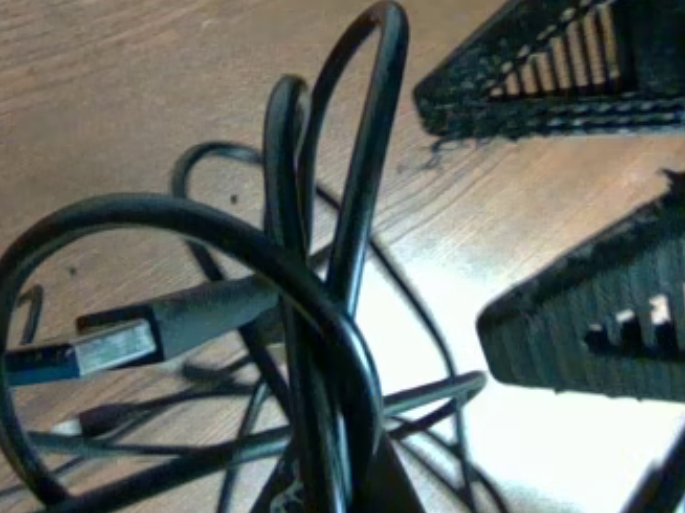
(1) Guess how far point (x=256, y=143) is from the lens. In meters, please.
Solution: Its depth is about 0.381 meters.
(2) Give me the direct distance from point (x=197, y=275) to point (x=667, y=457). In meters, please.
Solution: Straight line: 0.460 meters.
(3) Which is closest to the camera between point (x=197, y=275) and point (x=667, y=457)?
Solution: Point (x=197, y=275) is in front.
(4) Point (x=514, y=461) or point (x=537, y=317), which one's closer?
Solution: Point (x=537, y=317) is nearer the lens.
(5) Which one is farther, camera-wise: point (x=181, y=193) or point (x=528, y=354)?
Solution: I'd go with point (x=181, y=193).
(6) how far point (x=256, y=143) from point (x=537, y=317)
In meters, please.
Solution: Close to 0.299 meters.
